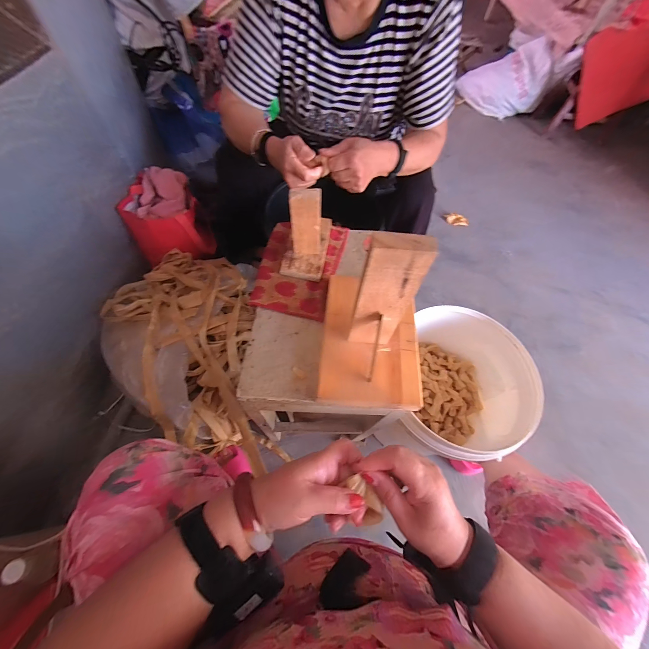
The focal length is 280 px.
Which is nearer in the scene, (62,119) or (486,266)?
(62,119)

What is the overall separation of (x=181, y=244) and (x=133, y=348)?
12.24 inches

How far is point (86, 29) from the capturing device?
615mm

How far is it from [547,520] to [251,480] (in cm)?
40.8

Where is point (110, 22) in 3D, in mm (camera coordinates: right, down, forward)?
(-535, -754, 691)

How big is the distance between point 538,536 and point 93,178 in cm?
108.3

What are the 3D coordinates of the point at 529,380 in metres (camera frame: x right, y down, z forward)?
(0.406, 0.111, 0.547)

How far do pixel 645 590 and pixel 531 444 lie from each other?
1.813 feet

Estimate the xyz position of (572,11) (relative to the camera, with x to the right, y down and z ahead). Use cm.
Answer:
(136.4, -172.1, 152.1)

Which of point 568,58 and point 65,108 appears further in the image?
point 568,58

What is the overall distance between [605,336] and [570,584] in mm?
1010

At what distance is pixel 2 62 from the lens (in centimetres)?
46.4

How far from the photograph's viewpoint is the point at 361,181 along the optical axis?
49.9 centimetres

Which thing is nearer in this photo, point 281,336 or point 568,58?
point 281,336

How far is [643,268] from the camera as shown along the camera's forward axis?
1073 millimetres

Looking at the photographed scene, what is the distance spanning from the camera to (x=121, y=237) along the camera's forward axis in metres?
0.75

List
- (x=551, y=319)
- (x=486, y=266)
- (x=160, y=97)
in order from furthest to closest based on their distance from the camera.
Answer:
(x=486, y=266), (x=551, y=319), (x=160, y=97)

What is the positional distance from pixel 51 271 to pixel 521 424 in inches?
39.13

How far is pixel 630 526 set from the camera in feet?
2.38

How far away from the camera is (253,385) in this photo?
0.39 m

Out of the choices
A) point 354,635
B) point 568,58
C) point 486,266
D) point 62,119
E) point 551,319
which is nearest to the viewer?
point 354,635

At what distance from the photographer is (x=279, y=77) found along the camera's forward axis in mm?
584

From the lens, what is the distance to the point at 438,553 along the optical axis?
255 mm
